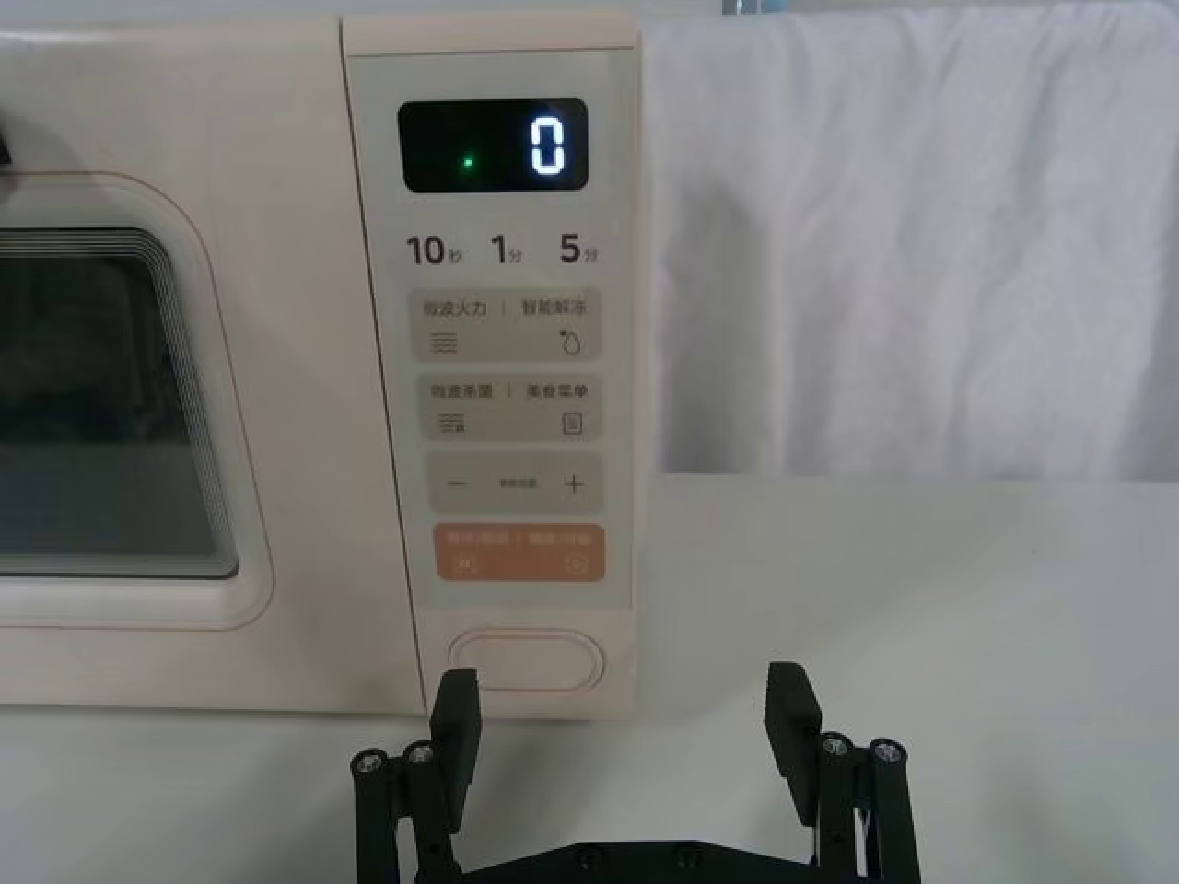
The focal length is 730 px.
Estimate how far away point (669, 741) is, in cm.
28.7
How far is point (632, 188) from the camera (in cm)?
20.2
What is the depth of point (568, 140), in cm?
19.7
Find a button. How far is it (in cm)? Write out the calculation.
Location: (559, 662)
Endpoints: (450, 657), (602, 662)
Apparent size = √((602 - 450)² + (662 - 657)²) = 152 px
Real size ≈ 5.6 cm
Distance = focal length · real size / apparent size = 730 · 5.6 / 152 = 26.9 cm
